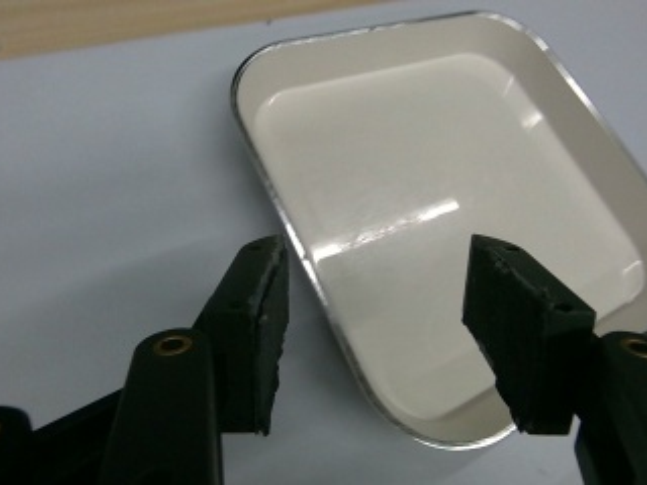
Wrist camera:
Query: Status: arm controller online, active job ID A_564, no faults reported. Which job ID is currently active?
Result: A_564
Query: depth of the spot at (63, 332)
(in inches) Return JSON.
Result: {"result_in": 5.3}
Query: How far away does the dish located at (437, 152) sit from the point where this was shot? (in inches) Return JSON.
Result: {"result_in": 7.5}
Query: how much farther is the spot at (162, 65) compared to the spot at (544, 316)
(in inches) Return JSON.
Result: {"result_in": 4.2}
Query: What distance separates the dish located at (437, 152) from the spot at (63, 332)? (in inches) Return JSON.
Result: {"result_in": 6.1}
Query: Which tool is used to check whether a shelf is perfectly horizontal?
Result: A spirit level
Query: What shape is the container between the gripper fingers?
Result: Rectangular with rounded corners
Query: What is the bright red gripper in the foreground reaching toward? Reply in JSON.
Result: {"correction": "The gripper is black, not bright red.", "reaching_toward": "a shallow tray"}
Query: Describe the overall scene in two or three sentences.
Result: A shallow, empty off-white tray with a shiny metallic rim sits on a pale surface. Two black gripper fingers extend into view from the bottom of the image. A strip of light wood-coloured material shows in the upper left corner.
